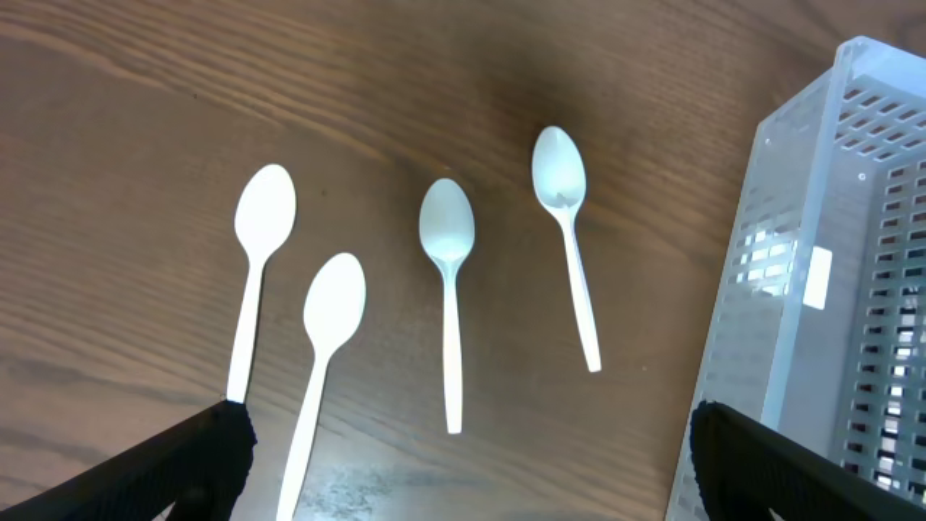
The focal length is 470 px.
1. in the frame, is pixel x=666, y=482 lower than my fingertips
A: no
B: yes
B: yes
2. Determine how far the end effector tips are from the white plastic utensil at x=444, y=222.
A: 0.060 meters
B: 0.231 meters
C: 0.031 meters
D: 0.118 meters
B: 0.231 meters
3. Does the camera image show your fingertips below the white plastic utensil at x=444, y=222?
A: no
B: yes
B: yes
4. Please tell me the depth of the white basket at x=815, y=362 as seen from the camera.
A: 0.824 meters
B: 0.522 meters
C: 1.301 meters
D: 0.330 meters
D: 0.330 meters
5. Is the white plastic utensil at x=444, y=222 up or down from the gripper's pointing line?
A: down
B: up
A: down
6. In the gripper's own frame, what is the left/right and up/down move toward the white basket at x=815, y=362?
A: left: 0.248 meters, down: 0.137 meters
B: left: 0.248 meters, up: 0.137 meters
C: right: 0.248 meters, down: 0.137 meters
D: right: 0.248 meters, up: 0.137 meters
C: right: 0.248 meters, down: 0.137 meters
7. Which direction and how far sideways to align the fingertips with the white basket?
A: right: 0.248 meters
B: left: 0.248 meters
A: right: 0.248 meters
